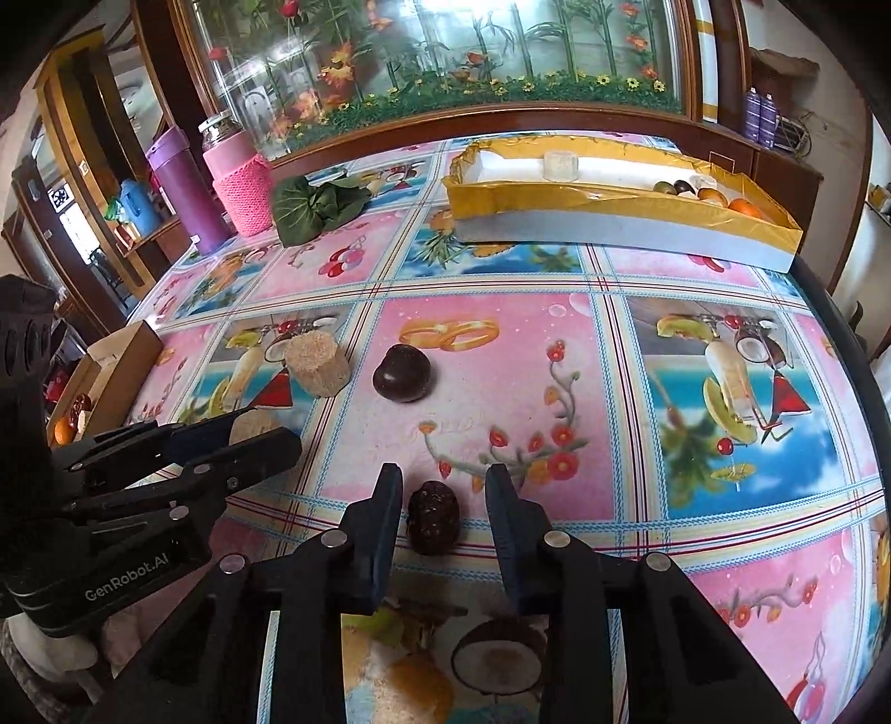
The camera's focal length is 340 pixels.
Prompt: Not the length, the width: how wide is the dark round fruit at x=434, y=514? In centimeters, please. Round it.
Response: 2

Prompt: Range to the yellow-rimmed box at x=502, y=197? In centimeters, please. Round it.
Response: 19

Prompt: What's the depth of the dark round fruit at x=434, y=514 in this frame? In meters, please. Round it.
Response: 0.12

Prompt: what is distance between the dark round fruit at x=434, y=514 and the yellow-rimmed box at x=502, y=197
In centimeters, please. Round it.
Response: 19

